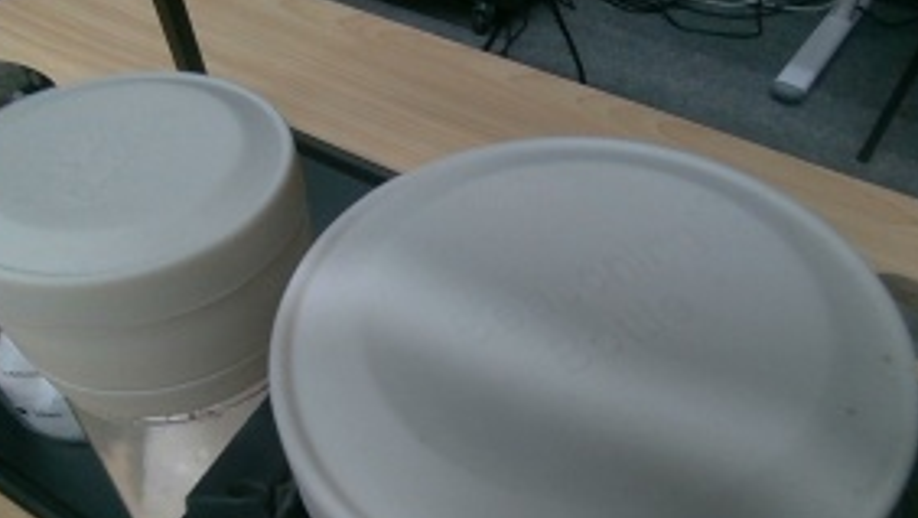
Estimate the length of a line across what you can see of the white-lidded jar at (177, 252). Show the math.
Actual span ≈ 5.3 cm
Opposite edges: (32, 357), (299, 165)
Apparent span = √((299 − 32)² + (357 − 165)²) = 329 px
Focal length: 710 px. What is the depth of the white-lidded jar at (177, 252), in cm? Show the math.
Depth = focal length × actual span ÷ apparent span = 710 × 5.3 ÷ 329 = 11.4 cm
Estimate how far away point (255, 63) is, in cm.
40.6
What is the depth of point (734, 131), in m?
1.56
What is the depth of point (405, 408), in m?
0.06
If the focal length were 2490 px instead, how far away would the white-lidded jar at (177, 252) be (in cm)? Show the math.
Depth = focal length × actual span ÷ apparent span = 2490 × 5.3 ÷ 329 = 40.1 cm
